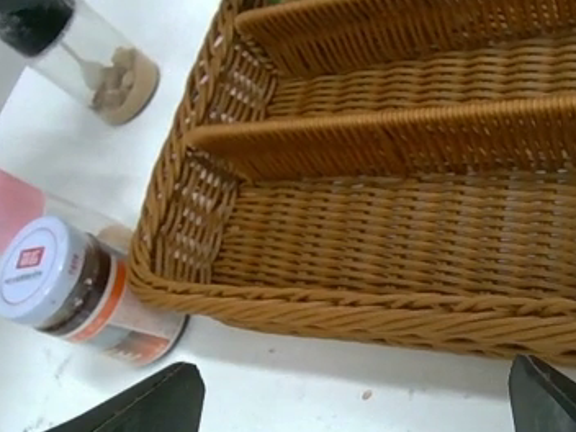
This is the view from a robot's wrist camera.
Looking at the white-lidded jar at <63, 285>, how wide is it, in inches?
2.1
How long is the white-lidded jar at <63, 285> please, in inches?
4.2
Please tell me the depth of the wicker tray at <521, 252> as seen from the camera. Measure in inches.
12.1
